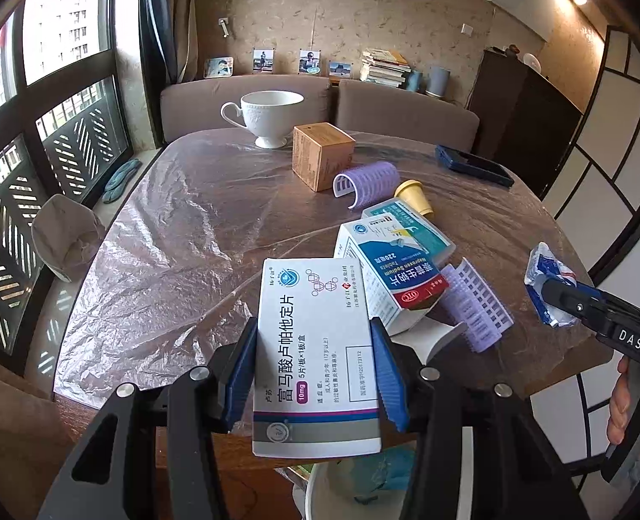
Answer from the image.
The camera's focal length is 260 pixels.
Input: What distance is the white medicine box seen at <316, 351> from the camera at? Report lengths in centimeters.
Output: 10.0
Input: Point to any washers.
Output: no washers in this image
